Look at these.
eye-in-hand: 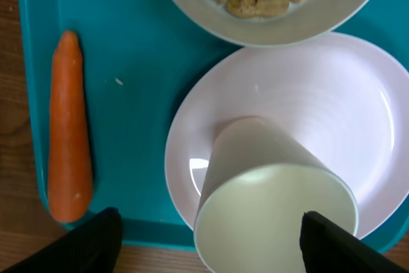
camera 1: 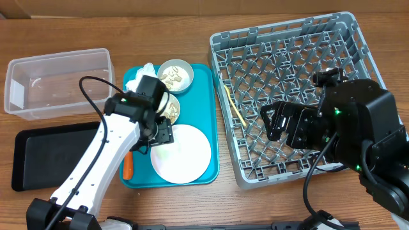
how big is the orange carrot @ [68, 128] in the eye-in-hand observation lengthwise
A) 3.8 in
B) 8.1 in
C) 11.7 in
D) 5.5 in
D
